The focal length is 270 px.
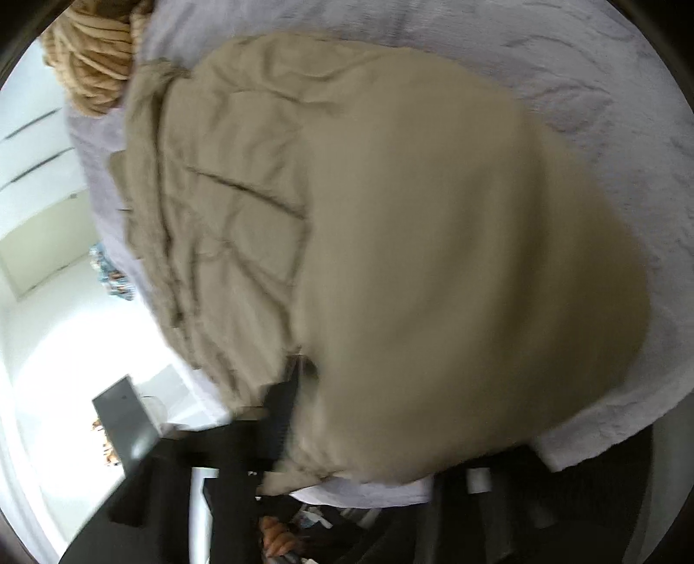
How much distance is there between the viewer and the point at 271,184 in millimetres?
99

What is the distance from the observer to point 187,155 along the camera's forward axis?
0.137 m

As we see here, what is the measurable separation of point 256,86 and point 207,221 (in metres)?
0.091

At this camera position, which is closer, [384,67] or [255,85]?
[384,67]

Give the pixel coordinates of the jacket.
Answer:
(434,243)

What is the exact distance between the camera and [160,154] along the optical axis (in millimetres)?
170

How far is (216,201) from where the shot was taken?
0.130m

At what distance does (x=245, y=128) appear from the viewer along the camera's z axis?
0.095 meters

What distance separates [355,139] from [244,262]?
0.294 feet

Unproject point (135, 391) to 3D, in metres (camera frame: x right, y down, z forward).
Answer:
(-1.434, 0.670, 1.362)

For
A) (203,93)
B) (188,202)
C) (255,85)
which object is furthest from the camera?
(188,202)

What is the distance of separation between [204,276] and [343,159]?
152 millimetres

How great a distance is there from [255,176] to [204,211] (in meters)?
0.062

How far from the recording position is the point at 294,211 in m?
0.096

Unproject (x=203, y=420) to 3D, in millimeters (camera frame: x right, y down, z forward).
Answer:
(-937, 852, 1502)

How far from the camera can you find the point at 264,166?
9.8 centimetres

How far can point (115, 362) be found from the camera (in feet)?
4.844

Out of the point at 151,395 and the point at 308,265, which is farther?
the point at 151,395
